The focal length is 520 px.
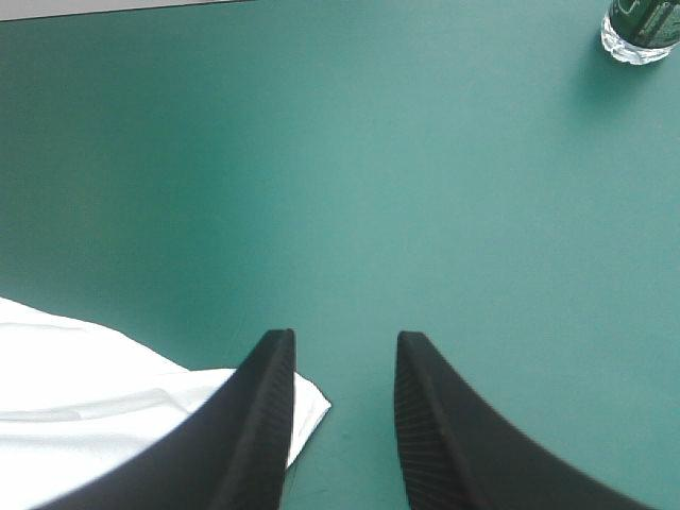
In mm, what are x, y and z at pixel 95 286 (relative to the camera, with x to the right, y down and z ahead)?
(-196, 45, 424)

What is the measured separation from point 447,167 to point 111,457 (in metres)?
0.332

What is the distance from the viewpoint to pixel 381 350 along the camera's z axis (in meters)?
0.384

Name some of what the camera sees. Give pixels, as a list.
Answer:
- clear container [643, 26]

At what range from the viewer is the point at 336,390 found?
1.243ft

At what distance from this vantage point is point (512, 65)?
449 mm

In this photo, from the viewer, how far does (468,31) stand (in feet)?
1.527

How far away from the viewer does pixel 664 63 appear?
43.4cm

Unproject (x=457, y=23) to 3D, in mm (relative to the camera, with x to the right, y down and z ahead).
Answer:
(105, -184, 469)

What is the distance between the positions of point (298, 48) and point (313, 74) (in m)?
0.033

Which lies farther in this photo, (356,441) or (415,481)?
(356,441)

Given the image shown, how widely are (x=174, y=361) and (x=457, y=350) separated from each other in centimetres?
21.0

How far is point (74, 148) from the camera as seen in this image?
469 millimetres

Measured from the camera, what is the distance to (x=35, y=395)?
39.2 cm

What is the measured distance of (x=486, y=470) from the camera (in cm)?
6.8

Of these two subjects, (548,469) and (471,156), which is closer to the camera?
(548,469)

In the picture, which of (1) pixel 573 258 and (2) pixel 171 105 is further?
(2) pixel 171 105

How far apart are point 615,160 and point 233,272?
0.312 meters
